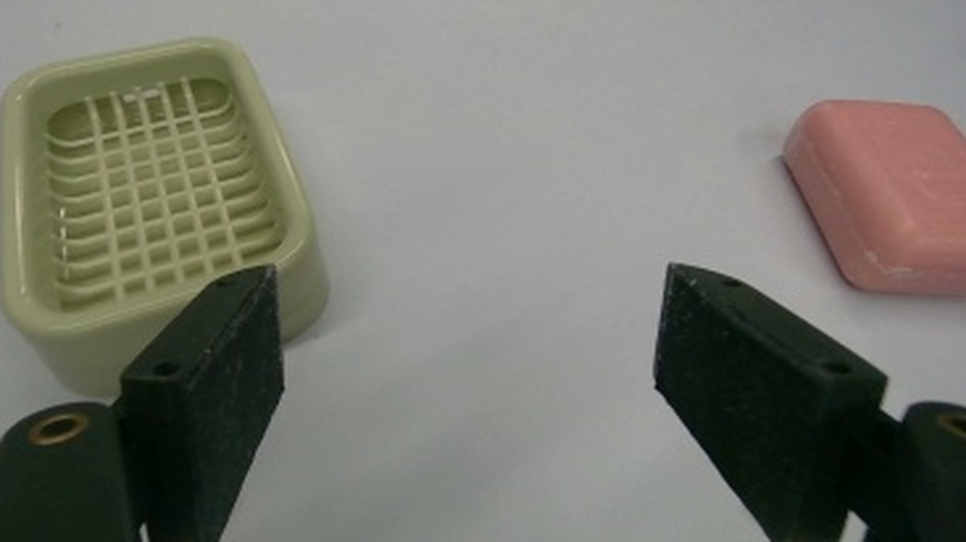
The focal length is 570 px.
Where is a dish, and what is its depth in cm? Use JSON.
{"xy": [156, 201], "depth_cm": 18.9}
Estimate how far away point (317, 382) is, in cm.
17.1
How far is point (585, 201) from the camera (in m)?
0.220
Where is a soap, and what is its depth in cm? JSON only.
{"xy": [893, 190], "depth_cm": 18.9}
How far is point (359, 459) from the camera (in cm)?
15.8
